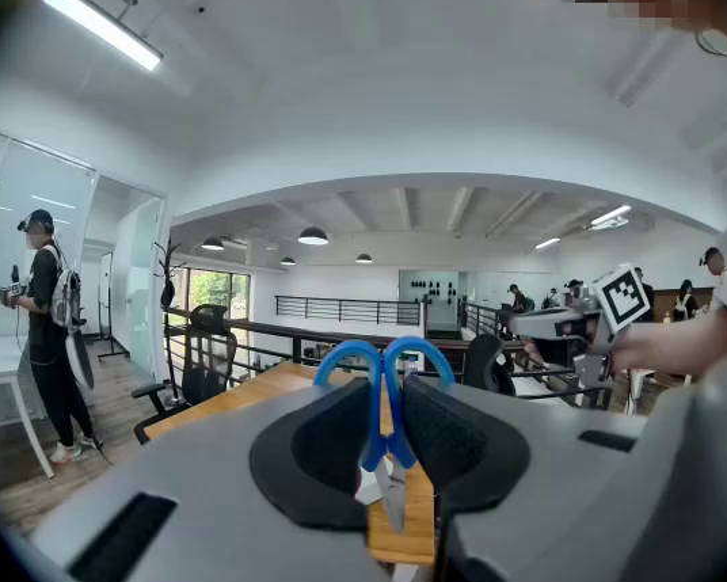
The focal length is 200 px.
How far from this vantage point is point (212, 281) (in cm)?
532.2

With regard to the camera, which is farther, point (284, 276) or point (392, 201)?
point (284, 276)

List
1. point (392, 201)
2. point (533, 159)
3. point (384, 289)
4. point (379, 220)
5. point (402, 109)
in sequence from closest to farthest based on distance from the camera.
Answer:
point (533, 159), point (402, 109), point (392, 201), point (379, 220), point (384, 289)

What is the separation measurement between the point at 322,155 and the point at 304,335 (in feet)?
4.70

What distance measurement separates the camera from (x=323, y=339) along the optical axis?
147.6cm

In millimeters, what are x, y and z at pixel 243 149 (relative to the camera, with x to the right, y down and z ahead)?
(-1291, -1448, 1737)

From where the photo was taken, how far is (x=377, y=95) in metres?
1.31

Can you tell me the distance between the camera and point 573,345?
0.680ft

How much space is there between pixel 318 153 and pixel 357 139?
0.34m

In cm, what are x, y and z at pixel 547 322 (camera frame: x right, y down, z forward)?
(24.1, 4.4, 20.7)

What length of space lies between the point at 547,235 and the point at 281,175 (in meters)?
7.37

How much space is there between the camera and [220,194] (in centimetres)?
179.8

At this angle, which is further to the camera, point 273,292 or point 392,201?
point 273,292

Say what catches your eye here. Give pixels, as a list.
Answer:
- scissors [385,415]

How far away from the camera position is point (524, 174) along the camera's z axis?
106.1cm

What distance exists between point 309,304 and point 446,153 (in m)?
6.77

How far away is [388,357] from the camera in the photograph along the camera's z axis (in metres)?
0.10

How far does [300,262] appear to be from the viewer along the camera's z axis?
7.19 metres
